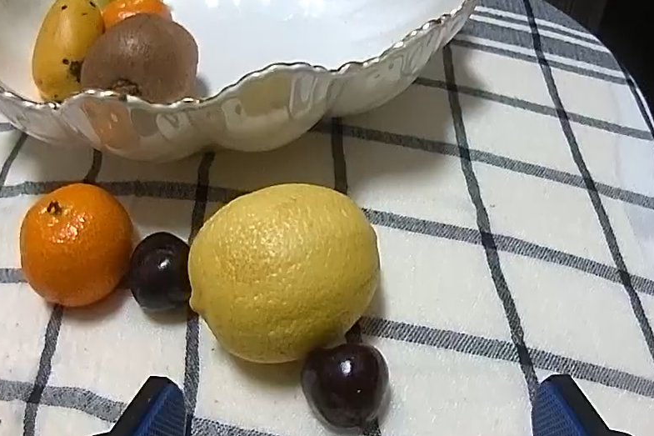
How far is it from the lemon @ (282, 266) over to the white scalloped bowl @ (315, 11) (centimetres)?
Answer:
23.6
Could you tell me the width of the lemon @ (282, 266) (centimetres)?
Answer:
5.8
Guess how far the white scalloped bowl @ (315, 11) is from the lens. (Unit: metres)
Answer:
0.315
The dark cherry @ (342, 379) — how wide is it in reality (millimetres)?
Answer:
25
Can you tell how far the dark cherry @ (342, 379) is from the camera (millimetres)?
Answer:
145
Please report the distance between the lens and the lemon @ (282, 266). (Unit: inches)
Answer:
5.5
